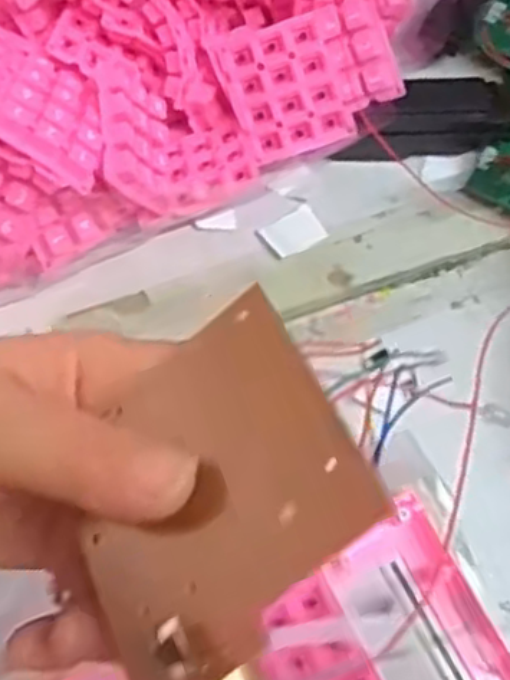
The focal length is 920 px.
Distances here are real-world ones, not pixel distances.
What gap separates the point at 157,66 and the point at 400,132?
122 millimetres

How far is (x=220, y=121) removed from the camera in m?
0.436

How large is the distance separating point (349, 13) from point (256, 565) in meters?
0.291

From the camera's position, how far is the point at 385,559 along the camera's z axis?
365mm

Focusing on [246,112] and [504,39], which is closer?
[246,112]

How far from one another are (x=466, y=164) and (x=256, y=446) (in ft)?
0.956

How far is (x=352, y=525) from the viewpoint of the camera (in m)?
0.196

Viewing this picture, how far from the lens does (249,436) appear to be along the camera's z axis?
217 millimetres

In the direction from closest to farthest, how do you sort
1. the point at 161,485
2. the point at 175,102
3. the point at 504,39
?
the point at 161,485 → the point at 175,102 → the point at 504,39

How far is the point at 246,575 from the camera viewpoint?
0.205 meters

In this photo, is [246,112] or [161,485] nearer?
[161,485]

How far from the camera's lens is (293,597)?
1.163 ft

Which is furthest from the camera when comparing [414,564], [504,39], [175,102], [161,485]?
[504,39]

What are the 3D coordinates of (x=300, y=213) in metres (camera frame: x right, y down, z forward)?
(0.022, -0.062, 0.446)

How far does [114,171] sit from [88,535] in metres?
0.186

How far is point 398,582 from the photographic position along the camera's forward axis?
0.363 metres

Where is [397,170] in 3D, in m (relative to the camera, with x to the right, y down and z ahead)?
(0.071, -0.085, 0.457)

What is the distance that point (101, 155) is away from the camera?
1.223 feet

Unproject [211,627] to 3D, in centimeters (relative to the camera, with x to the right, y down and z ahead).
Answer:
(-0.9, 6.1, 20.6)

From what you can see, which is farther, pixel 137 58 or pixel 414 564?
pixel 137 58

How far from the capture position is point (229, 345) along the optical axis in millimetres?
228

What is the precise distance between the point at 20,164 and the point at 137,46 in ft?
0.324

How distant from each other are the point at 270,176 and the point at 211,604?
0.907 feet
